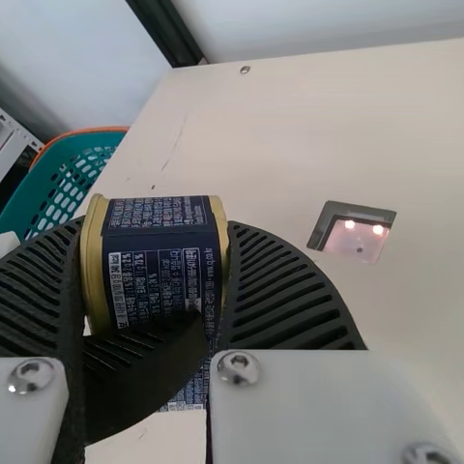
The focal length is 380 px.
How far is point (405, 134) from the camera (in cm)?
34.8
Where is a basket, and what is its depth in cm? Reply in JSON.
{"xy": [69, 164], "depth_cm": 86.7}
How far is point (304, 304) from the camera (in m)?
0.087
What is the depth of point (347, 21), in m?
0.453
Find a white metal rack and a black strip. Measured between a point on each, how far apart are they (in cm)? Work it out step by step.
White metal rack: pixel (14, 137), depth ~ 119.6 cm
Black strip: pixel (159, 16), depth ~ 56.5 cm
Gap across the image ~ 49.9 cm
Depth gap = 119.6 - 56.5 = 63.1 cm
Distance = sqrt(gap across the image**2 + depth gap**2) = sqrt(49.9**2 + 63.1**2) = 80.4 cm
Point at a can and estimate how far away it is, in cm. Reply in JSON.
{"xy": [152, 251], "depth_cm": 11.2}
